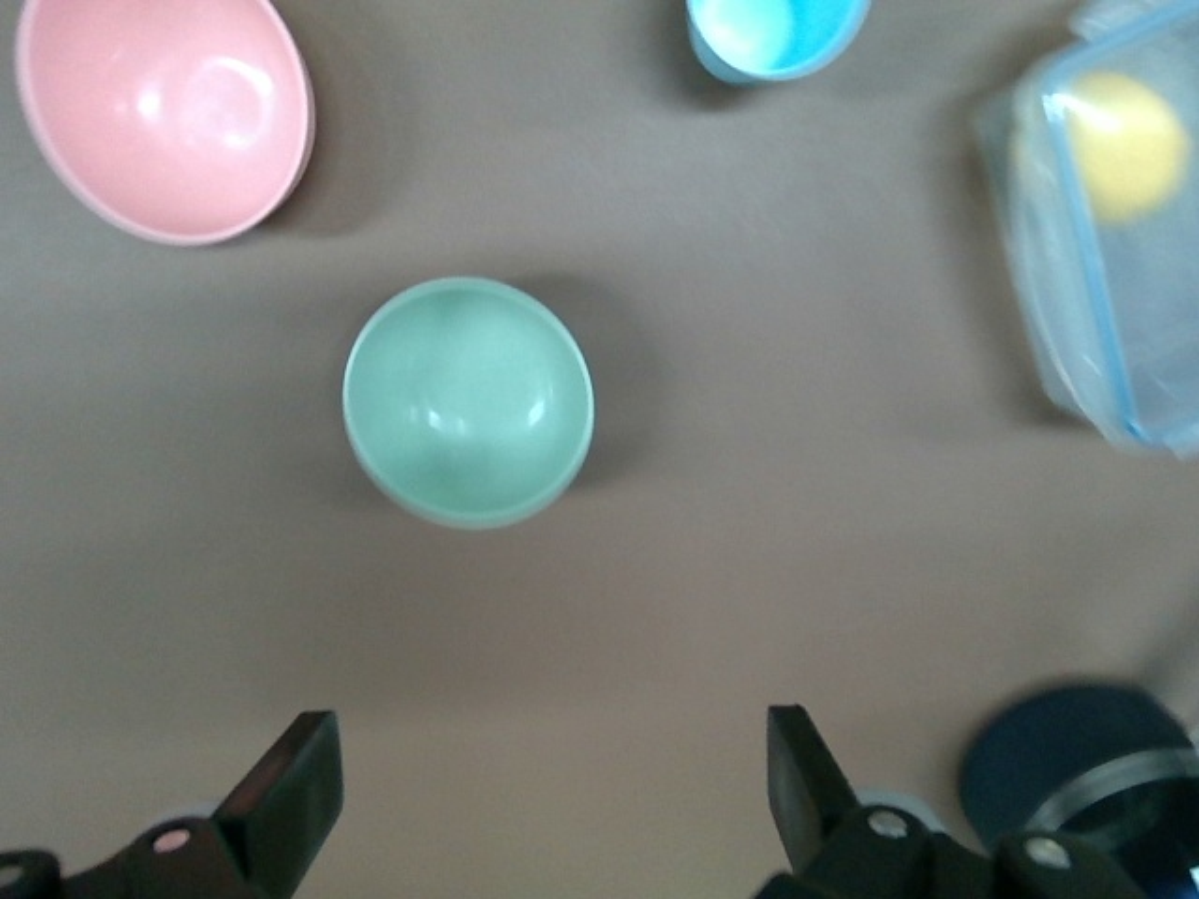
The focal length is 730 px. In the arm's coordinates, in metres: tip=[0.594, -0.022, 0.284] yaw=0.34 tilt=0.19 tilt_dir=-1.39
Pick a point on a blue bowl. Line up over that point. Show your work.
Blue bowl: at (746, 42)
Going straight down, the gripper lands at: (592, 427)
Offset right in the picture: about 0.082 m
Offset up in the picture: about 0.198 m
Picture right, in the arm's axes = (cos(yaw), sin(yaw)) = (cos(0.34), sin(0.34)) = (0.943, 0.333)
Picture up, in the arm's axes = (-sin(yaw), cos(yaw)) = (-0.333, 0.943)
Move = offset right * picture right + offset up * picture up = 0.082 * (0.943, 0.333) + 0.198 * (-0.333, 0.943) = (0.011, 0.214) m
New position = tip + move = (0.594, -0.022) + (0.011, 0.214) = (0.605, 0.192) m
Length of the move = sqrt(0.011^2 + 0.214^2) = 0.214 m
Lined up to begin with (within 0.02 m)? 0.214 >= 0.02, so no
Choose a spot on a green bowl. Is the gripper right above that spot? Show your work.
Green bowl: at (469, 401)
Going straight down, the gripper lands at: (592, 427)
Offset right in the picture: about -0.075 m
Offset up in the picture: about 0.007 m
Picture right, in the arm's axes = (cos(yaw), sin(yaw)) = (cos(0.34), sin(0.34)) = (0.943, 0.333)
Picture up, in the arm's axes = (-sin(yaw), cos(yaw)) = (-0.333, 0.943)
Move = offset right * picture right + offset up * picture up = -0.075 * (0.943, 0.333) + 0.007 * (-0.333, 0.943) = (-0.073, -0.018) m
New position = tip + move = (0.594, -0.022) + (-0.073, -0.018) = (0.521, -0.040) m
Length of the move = sqrt((-0.073)^2 + (-0.018)^2) = 0.075 m
Lined up (within 0.02 m)? 0.075 >= 0.02, so no
